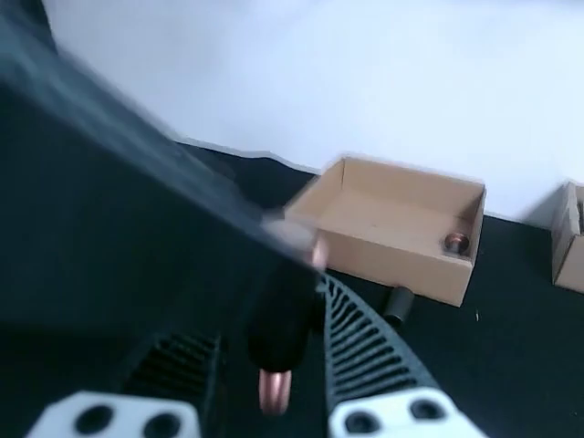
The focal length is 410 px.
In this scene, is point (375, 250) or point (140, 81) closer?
point (375, 250)

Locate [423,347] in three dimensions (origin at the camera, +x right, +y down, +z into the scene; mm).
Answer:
(71, 70, 218)

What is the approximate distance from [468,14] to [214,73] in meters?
0.222

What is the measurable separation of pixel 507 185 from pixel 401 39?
0.142 m

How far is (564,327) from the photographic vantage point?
0.231 m

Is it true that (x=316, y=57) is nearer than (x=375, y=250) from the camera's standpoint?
No

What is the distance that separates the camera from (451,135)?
33.3 centimetres

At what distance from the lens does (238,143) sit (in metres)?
0.422

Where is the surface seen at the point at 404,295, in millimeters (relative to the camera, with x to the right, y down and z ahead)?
(69, 48, 245)

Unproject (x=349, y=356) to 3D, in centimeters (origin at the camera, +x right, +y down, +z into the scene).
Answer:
(1.4, 3.1, 9.1)

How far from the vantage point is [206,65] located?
396mm

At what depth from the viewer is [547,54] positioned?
285 mm

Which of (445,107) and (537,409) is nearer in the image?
(537,409)

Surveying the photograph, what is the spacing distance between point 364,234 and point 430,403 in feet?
0.730

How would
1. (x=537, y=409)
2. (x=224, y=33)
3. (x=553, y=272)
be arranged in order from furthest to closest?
1. (x=224, y=33)
2. (x=553, y=272)
3. (x=537, y=409)

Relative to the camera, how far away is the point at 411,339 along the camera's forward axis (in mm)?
222

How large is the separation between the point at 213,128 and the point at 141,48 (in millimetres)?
104

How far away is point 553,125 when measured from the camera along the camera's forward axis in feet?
0.989

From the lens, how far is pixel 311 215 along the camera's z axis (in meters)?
0.304

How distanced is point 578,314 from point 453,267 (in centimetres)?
8.0

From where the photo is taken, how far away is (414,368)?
8.7cm

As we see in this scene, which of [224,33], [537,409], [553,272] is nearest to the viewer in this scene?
[537,409]

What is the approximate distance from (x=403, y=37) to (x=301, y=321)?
0.275 metres
